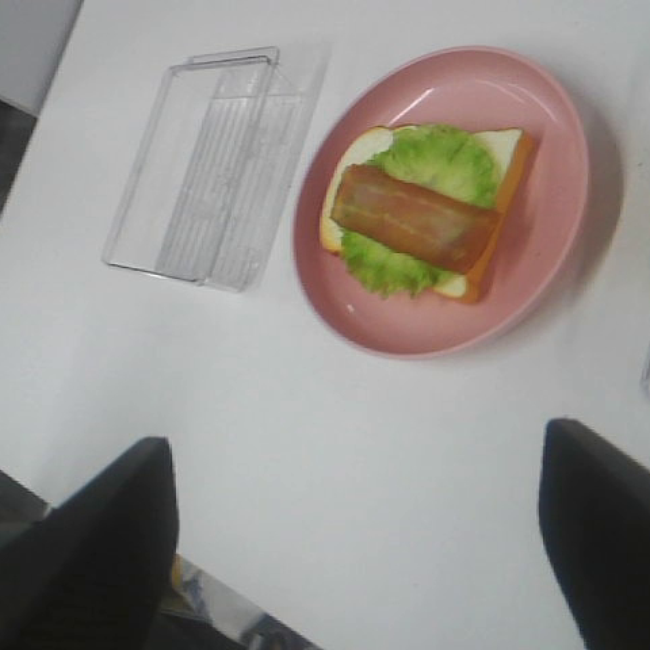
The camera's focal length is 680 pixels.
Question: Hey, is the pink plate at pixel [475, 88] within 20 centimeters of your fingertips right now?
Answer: no

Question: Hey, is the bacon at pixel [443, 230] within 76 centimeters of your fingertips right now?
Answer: yes

